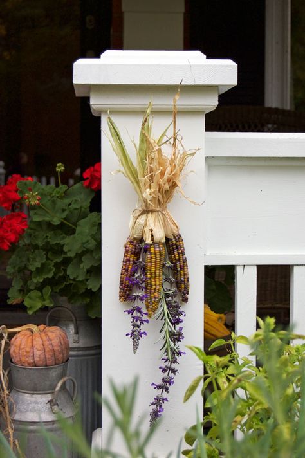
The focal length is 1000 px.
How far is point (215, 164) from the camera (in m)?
1.999
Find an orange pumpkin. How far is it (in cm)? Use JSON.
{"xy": [39, 346], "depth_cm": 206.8}
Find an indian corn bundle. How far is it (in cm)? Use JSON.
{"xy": [154, 244], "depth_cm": 186.3}
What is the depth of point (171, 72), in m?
1.888
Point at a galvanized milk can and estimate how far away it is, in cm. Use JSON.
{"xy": [82, 357], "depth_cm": 230.6}
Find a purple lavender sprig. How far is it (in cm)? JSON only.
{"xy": [167, 348], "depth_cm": 189.7}
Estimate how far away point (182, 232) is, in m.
1.957
